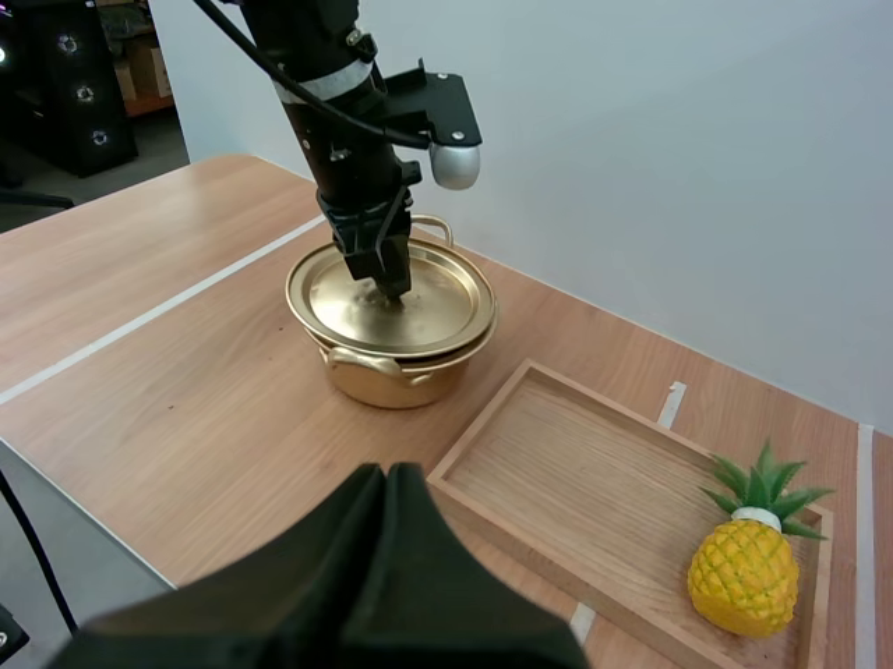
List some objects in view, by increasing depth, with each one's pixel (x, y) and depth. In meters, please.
1. yellow toy pineapple: [743, 579], 0.311 m
2. gold metal pot: [410, 351], 0.394 m
3. wooden tray: [600, 501], 0.402 m
4. cardboard box: [122, 68], 2.172 m
5. cardboard box: [144, 55], 2.189 m

